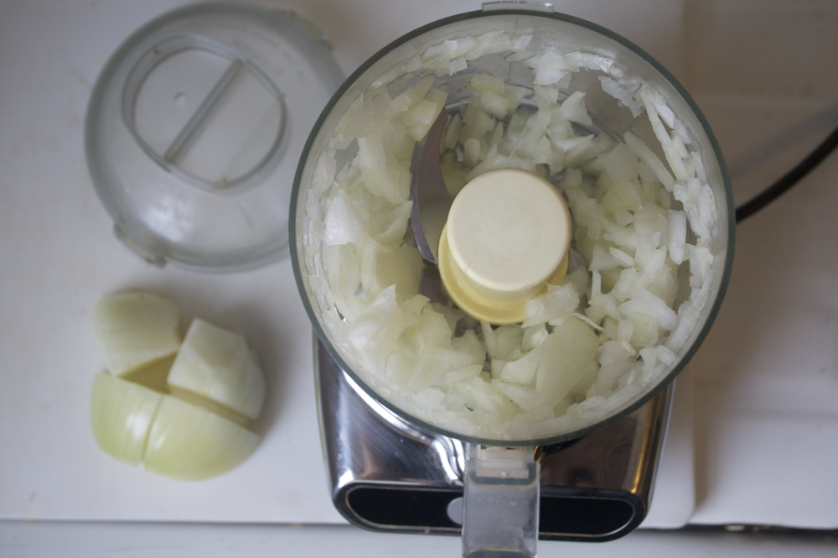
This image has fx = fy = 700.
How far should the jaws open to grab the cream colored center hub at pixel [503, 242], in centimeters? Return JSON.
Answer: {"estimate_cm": 5.0}
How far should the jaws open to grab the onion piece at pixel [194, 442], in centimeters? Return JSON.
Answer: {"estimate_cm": 3.8}
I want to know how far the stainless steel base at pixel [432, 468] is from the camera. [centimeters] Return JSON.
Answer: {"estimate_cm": 31.7}
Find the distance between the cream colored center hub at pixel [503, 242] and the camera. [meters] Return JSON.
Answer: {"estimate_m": 0.271}
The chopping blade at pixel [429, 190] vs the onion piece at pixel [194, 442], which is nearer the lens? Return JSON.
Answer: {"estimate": "chopping blade"}
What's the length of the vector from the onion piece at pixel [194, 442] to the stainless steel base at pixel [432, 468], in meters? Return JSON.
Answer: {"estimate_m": 0.129}
